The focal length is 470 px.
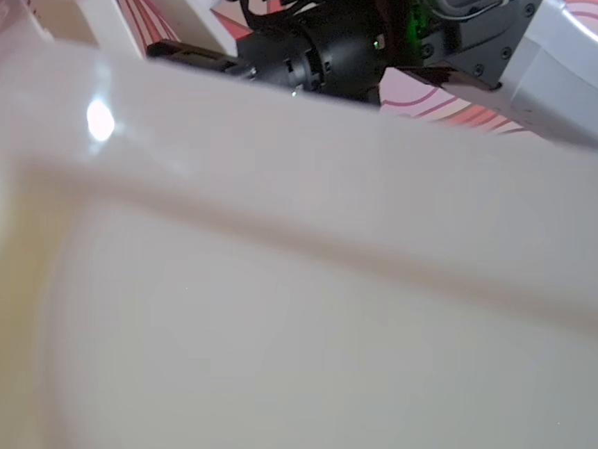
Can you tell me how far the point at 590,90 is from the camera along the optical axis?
35.4 cm

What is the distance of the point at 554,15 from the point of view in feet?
1.094

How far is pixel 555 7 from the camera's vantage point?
334mm

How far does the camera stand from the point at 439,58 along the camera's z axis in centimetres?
30.7

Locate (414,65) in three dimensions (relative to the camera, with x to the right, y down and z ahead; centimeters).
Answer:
(6.2, -8.5, 31.1)

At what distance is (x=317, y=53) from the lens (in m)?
0.292

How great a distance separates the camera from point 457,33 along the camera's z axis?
0.305 meters

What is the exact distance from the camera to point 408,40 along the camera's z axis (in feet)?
1.000

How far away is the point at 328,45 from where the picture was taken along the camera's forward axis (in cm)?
29.6

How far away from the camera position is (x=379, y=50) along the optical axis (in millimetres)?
314
